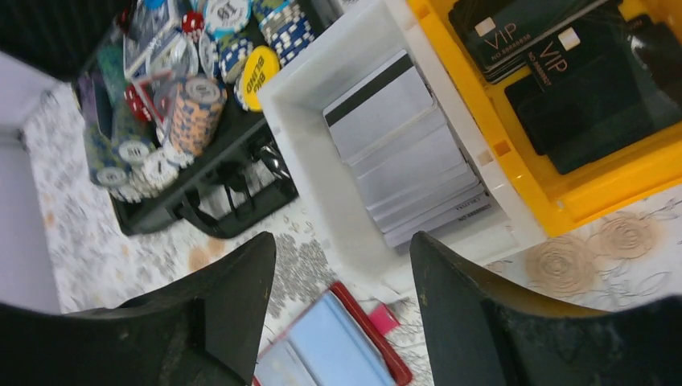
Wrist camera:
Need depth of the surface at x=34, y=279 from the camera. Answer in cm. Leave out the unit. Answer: 62.8
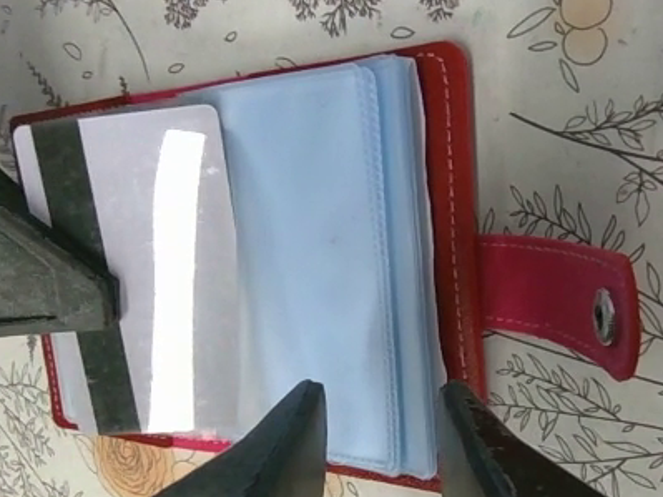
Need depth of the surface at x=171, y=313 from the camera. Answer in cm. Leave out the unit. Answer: 19.1
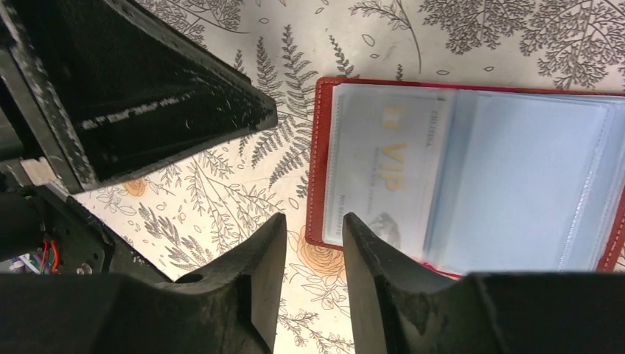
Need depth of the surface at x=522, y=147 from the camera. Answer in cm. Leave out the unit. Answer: 15.1
